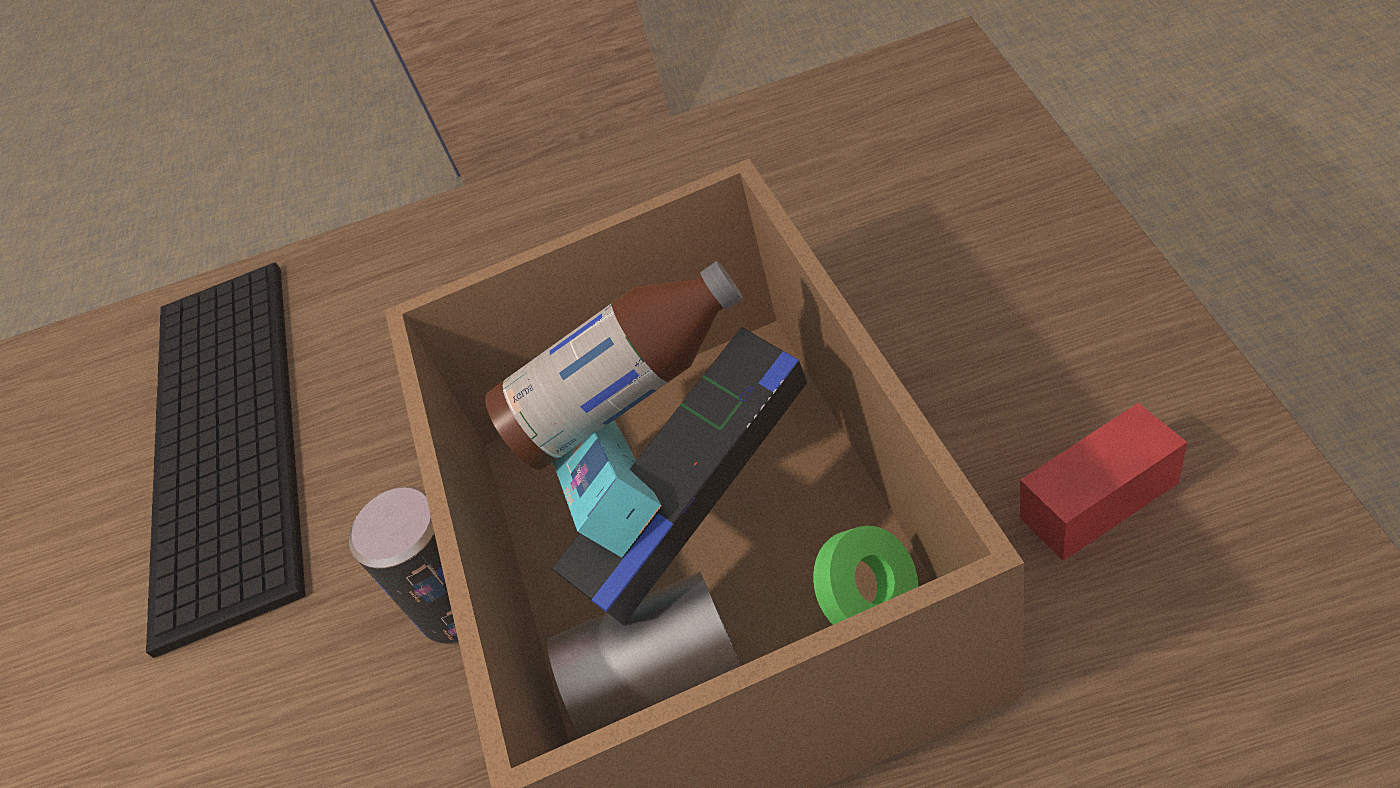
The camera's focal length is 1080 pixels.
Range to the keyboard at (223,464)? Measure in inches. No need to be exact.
38 inches
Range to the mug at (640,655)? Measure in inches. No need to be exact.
26 inches
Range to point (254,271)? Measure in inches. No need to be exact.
45 inches
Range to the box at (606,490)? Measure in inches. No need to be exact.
25 inches
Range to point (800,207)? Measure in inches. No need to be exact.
41 inches
